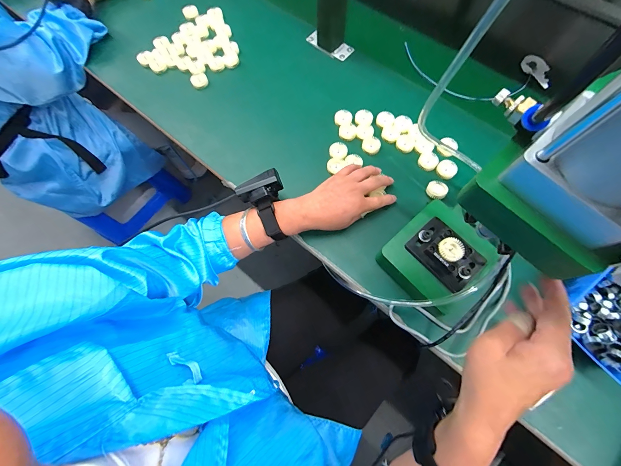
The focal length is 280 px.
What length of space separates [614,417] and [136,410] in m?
0.57

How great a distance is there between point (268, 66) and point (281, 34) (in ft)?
0.30

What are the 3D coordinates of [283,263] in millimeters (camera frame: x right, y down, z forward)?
(-131, 146, 1362)

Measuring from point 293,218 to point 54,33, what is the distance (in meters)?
0.63

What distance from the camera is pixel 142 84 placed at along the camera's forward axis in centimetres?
58.1

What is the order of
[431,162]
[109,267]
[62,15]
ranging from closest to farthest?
1. [109,267]
2. [431,162]
3. [62,15]

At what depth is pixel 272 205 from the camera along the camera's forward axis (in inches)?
16.55

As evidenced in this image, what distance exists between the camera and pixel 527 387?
224 millimetres

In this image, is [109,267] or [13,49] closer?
[109,267]

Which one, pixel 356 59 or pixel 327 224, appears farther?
pixel 356 59

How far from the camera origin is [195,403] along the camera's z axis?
0.730 ft

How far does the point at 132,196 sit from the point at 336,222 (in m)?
1.22

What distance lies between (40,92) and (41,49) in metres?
0.09

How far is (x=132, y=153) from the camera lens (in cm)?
88.1

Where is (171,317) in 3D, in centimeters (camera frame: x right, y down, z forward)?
(-16.2, 9.9, 32.8)

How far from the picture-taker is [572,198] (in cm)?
16.9

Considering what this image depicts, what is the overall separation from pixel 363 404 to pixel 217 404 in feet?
1.47

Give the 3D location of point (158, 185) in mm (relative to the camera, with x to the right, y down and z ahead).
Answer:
(-699, -217, 1300)

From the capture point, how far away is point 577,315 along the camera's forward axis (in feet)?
1.20

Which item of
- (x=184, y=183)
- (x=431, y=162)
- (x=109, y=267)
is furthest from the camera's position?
(x=184, y=183)

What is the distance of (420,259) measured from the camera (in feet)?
1.31

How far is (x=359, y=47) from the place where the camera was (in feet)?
1.97
